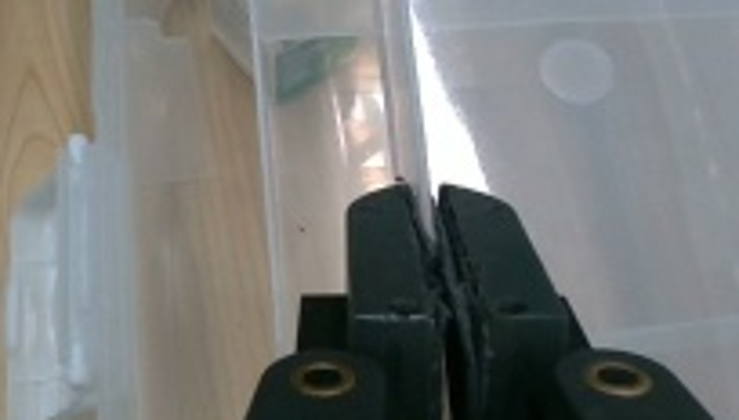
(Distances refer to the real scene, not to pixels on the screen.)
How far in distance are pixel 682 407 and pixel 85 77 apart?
0.28 metres

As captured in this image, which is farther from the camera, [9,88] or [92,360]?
[9,88]

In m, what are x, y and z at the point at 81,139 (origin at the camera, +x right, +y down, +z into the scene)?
(-0.072, -0.018, 0.194)

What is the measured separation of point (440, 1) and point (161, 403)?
0.16 m

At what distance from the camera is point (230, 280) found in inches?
11.02

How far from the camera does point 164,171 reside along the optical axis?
29.3 centimetres

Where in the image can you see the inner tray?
(400, 41)

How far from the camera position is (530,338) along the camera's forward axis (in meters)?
0.08

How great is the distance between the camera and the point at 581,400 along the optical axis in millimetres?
70

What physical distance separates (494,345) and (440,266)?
0.02 m

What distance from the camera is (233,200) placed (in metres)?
0.29

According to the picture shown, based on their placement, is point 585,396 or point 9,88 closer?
point 585,396

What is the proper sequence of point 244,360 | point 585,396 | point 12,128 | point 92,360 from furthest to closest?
point 12,128 → point 244,360 → point 92,360 → point 585,396

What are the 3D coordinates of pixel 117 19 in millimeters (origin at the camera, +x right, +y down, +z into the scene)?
(-70, -53, 216)

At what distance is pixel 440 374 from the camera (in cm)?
8.2

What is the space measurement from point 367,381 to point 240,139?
0.24 m

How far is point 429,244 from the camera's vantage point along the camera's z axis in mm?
107

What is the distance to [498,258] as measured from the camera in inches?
3.54
